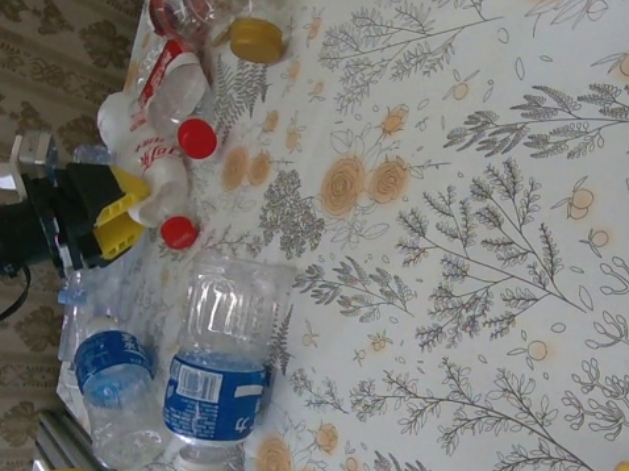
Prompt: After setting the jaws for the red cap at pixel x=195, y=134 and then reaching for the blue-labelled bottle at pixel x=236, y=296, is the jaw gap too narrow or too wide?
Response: too narrow

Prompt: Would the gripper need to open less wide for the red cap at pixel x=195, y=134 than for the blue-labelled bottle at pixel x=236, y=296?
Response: yes

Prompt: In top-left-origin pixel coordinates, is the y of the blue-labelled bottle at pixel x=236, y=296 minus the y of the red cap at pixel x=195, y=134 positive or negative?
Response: positive

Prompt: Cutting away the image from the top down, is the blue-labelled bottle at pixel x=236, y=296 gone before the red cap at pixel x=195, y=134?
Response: no

